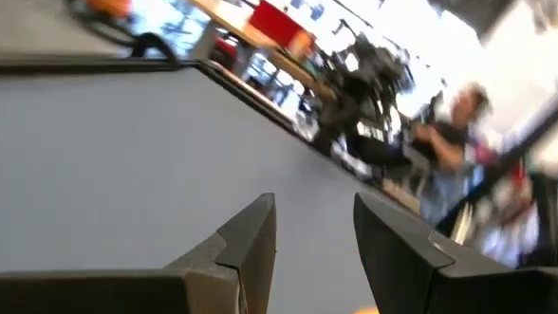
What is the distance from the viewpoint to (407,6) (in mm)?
3160

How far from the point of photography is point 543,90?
2948 millimetres

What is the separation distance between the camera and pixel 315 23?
10.445 ft

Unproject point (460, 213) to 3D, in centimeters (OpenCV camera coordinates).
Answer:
(42.6, 13.4, 70.7)

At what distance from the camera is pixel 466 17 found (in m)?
3.076

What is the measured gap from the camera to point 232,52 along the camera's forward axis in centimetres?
182.6

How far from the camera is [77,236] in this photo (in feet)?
0.829

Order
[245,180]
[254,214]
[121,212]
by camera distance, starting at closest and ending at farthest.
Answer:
[254,214] → [121,212] → [245,180]

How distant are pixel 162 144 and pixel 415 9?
11.485 ft

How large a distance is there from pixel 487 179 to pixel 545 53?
3.261 meters

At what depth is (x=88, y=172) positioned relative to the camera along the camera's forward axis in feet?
1.039

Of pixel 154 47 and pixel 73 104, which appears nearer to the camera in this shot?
pixel 73 104

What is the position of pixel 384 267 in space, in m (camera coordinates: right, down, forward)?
(0.028, 0.029, 0.080)

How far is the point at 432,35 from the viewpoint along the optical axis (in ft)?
10.336

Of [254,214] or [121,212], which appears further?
[121,212]

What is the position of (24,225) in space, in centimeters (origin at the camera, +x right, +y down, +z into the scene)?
(-19.4, 5.2, 23.6)

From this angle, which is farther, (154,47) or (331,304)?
(154,47)

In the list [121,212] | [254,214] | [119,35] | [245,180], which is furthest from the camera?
[119,35]

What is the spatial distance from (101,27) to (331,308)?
3.134m

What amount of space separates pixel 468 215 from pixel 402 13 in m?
3.104

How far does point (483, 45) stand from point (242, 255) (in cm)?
384.4

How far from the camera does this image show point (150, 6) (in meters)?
2.742

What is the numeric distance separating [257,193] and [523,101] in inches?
142.14
